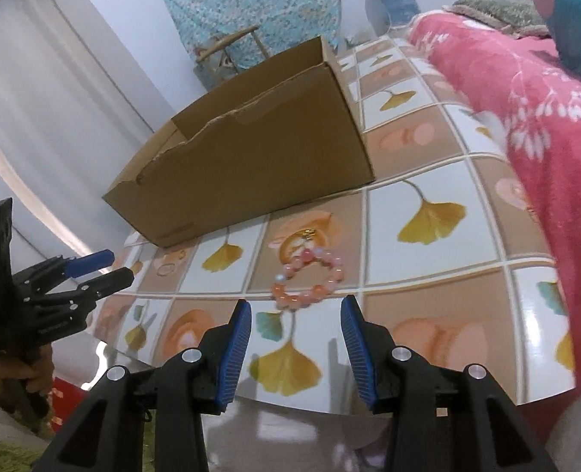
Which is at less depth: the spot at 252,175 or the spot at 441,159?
spot at 441,159
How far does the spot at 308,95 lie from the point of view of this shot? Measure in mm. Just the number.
169
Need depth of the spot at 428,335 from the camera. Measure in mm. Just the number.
125
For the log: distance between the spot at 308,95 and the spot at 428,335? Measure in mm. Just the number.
173
